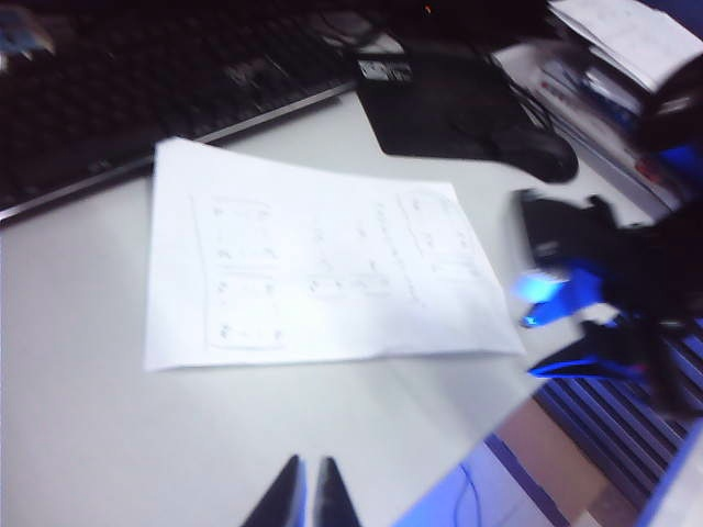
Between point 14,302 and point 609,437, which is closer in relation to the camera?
point 14,302

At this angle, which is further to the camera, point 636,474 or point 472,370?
point 636,474

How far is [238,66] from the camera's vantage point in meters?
0.49

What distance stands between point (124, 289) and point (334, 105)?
33.2 centimetres

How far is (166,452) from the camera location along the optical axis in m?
0.29

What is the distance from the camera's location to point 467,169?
1.872ft

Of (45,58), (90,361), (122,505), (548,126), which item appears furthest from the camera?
(548,126)

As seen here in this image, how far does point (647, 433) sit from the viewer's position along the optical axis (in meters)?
1.15

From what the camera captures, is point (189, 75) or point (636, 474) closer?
point (189, 75)

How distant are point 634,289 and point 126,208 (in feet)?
1.19

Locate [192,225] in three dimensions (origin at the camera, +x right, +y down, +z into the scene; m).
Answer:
(-0.136, -0.032, 0.403)

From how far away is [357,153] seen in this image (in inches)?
20.93

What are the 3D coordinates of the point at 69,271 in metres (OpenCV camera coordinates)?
(-0.201, 0.005, 0.346)

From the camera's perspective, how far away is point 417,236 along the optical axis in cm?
47.3

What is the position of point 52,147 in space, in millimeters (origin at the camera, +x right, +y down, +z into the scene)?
(-225, -86, 365)

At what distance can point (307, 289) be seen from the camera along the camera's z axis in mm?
394

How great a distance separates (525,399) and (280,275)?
214 millimetres

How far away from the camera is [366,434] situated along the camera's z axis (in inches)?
13.06

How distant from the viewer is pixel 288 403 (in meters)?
0.33

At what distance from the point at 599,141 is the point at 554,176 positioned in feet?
0.38

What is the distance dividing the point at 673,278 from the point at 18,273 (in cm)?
40.6

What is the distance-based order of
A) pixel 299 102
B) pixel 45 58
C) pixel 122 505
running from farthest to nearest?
pixel 299 102
pixel 45 58
pixel 122 505

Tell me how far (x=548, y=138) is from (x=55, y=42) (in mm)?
508
